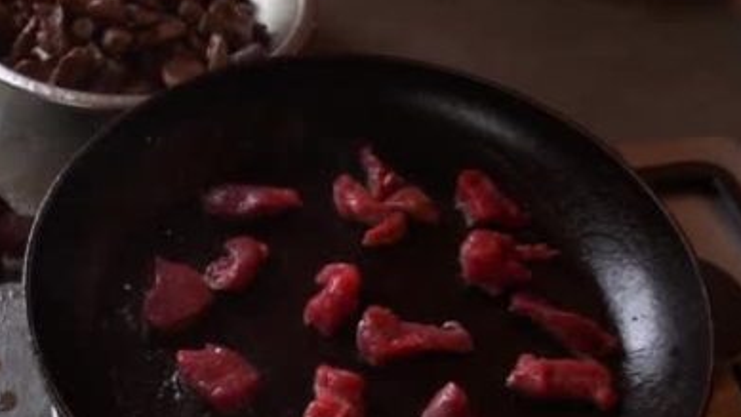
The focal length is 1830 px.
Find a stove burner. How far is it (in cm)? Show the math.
Pixel: (728, 313)
Endpoints: (715, 265), (738, 355)
Apparent span = √((738 − 715)² + (355 − 265)²) = 93 px
Actual span ≈ 4.2 cm
Depth = focal length × actual span / apparent span = 1830 × 4.2 / 93 = 82.6 cm
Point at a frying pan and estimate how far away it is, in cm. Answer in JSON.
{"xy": [265, 317], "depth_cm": 79.5}
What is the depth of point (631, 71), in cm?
100.1
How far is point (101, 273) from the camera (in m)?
0.80
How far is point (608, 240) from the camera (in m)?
0.82
